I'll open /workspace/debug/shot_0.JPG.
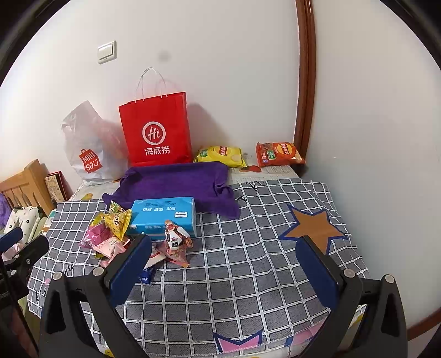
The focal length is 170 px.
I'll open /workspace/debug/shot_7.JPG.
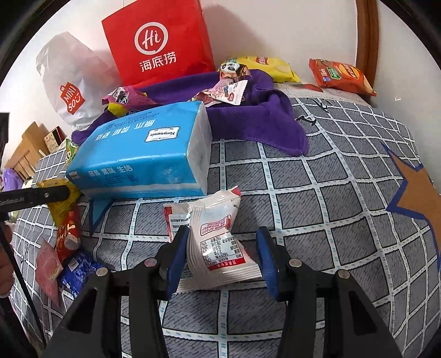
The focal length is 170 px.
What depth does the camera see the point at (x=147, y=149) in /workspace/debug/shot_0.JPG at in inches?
roughly 21.4 inches

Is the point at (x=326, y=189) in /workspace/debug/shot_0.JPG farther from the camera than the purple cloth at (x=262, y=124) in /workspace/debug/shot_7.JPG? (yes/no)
yes

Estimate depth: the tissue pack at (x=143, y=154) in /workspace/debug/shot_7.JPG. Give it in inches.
roughly 4.4 inches

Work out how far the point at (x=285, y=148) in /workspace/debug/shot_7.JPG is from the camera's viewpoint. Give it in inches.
roughly 6.8 inches

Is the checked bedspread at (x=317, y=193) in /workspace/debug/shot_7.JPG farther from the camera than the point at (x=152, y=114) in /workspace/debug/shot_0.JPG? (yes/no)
no

